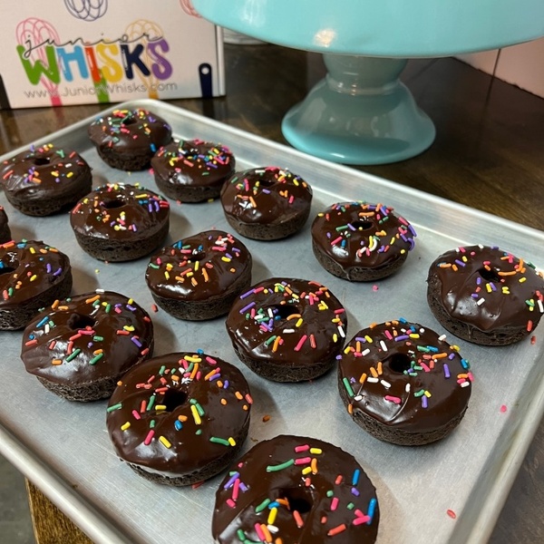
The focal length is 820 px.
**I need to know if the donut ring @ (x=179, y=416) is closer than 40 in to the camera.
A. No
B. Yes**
B

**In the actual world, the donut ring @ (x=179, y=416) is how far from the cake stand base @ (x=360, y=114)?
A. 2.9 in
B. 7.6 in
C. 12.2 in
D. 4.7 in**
C

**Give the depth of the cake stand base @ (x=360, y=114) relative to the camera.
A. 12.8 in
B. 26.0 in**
B

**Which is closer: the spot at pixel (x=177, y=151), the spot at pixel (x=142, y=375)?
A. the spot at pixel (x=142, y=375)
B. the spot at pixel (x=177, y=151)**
A

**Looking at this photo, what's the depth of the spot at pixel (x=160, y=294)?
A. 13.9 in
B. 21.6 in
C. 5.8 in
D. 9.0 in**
B

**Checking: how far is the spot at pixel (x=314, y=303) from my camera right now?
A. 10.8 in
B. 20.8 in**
B

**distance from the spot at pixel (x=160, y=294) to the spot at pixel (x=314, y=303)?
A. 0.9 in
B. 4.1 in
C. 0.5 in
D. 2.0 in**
B

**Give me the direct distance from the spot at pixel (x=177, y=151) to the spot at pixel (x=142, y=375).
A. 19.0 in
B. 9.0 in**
B

